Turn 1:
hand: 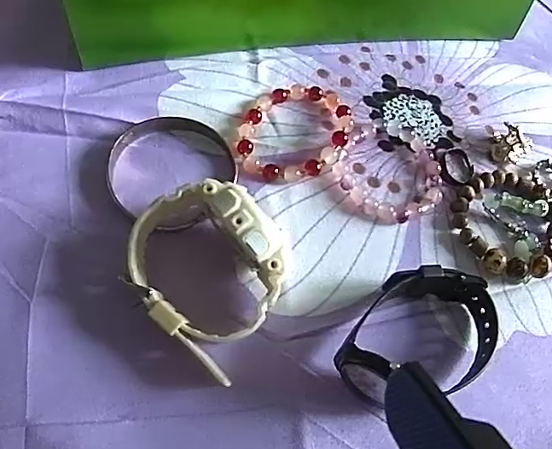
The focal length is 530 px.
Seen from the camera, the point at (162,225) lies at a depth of 227 millimeters.
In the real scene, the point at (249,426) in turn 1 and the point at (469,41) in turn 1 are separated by 261 millimeters, point to point.
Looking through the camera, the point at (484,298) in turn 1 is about 218 millimeters away.
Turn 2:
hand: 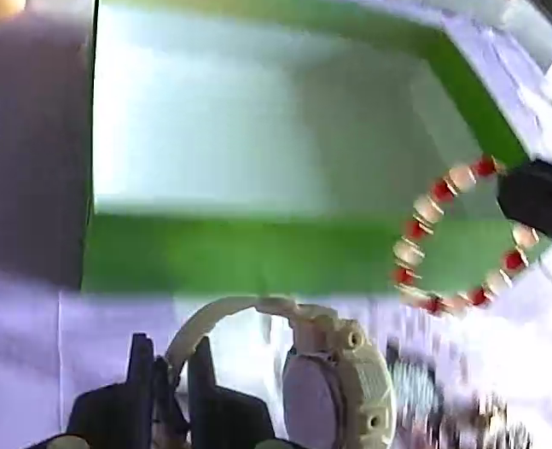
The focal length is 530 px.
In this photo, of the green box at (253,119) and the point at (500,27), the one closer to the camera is the green box at (253,119).
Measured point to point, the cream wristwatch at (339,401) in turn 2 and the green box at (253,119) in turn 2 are 260 millimeters apart.
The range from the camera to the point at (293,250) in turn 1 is 233 millimeters.
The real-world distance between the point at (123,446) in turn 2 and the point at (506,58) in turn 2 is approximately 683 millimeters.
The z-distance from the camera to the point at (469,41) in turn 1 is 307 millimeters.
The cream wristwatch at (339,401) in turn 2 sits 123 millimeters from the camera.
